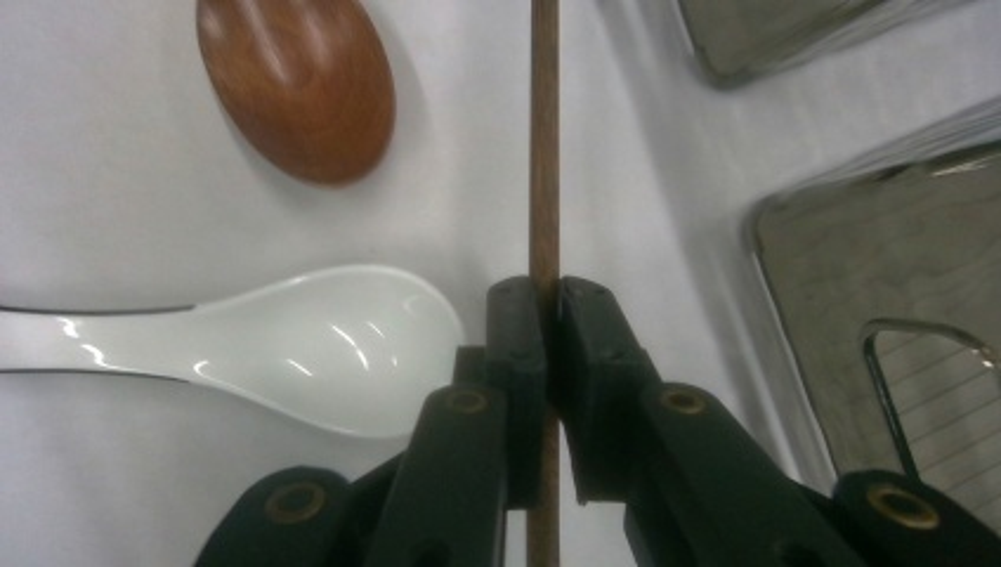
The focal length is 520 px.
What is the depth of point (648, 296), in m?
0.152
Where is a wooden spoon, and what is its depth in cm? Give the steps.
Position in the image: (293, 53)
Edges: (216, 92), (393, 92)
Size in the image = 393 - 216 = 177 px
Real size ≈ 4.2 cm
Distance from the camera = focal length * real size / size in the image = 520 * 4.2 / 177 = 12.3 cm
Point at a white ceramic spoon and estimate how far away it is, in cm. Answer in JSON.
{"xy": [329, 346], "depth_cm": 12.8}
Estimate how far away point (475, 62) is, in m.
0.143
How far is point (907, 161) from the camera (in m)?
0.108
